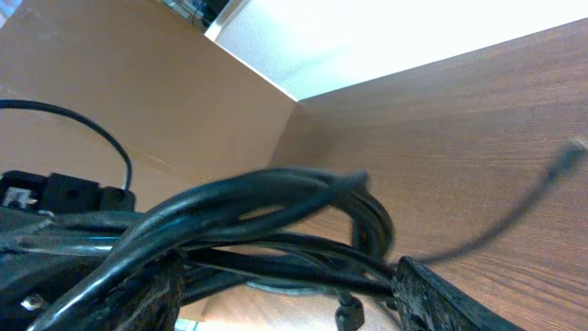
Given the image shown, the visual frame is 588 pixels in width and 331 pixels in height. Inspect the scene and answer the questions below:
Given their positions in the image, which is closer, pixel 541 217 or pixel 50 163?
pixel 541 217

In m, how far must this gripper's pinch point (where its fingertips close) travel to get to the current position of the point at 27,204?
0.16

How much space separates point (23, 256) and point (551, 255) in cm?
48.3

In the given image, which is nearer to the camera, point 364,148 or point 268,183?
point 268,183

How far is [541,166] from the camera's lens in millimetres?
401

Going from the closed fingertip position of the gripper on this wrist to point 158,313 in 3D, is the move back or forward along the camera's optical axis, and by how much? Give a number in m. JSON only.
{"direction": "back", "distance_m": 0.017}

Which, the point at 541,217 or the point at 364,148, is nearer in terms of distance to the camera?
the point at 541,217

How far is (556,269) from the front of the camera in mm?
342

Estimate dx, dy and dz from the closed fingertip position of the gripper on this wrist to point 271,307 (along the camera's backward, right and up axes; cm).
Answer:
(-61.1, -4.8, -30.6)

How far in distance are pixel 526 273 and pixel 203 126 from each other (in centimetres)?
85.9

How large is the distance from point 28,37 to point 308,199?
0.98 metres

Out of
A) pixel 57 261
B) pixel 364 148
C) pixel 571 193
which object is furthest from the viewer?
pixel 364 148

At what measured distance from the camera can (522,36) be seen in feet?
1.68

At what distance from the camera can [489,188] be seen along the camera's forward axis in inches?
17.37

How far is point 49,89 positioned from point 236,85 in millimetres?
508

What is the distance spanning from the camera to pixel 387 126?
2.232 feet

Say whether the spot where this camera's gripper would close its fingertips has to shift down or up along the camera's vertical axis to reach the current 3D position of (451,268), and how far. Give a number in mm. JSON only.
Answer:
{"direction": "down", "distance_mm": 117}

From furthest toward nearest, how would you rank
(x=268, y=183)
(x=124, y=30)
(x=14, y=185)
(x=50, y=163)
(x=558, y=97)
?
(x=124, y=30)
(x=50, y=163)
(x=558, y=97)
(x=14, y=185)
(x=268, y=183)

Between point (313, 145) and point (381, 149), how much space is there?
0.27 m

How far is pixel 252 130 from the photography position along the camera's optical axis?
3.405ft

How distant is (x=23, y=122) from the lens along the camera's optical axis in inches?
28.91

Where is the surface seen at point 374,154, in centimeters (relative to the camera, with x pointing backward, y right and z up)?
(-67.0, 18.5, 2.0)

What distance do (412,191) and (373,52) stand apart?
357 mm

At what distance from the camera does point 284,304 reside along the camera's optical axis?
67.2 centimetres

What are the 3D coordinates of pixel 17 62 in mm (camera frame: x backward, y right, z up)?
(-726, -672, 250)

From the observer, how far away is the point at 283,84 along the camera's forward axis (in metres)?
1.05

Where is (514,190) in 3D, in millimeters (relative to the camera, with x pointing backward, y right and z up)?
(-412, 312, -37)
